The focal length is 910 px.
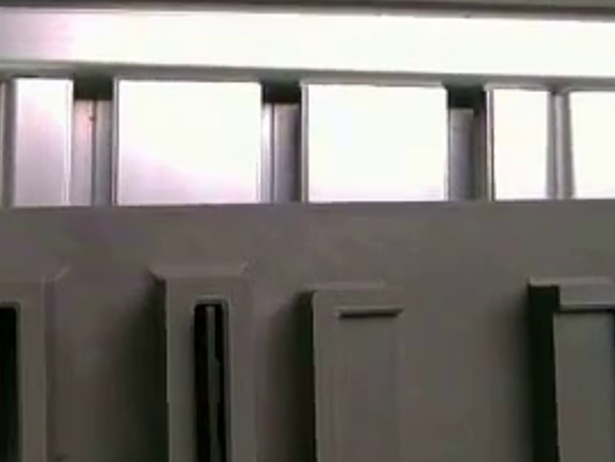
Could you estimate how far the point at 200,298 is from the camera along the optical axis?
17.1cm

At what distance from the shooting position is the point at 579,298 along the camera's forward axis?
0.615 feet

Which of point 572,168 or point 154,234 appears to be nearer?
point 154,234

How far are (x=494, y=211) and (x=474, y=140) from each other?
0.058 feet

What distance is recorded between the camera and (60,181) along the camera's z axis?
7.11 inches

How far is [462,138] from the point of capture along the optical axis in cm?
20.2

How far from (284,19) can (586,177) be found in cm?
7.2

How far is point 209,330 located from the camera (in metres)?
0.167

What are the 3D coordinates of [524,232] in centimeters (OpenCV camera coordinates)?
(4.3, 0.0, 19.5)

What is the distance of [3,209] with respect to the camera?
173 millimetres

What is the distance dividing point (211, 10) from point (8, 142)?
51 millimetres

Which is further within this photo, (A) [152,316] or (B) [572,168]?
(B) [572,168]

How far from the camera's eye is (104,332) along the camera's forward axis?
0.175 meters

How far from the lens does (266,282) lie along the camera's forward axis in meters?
0.182

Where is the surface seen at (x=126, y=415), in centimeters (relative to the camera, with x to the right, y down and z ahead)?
(-3.5, 3.6, 17.5)

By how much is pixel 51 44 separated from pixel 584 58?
11.4 centimetres

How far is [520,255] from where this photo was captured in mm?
194

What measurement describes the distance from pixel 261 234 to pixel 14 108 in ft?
0.186

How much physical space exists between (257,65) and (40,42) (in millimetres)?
45

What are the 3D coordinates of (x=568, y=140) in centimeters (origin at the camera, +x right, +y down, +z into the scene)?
(5.4, -1.9, 20.5)
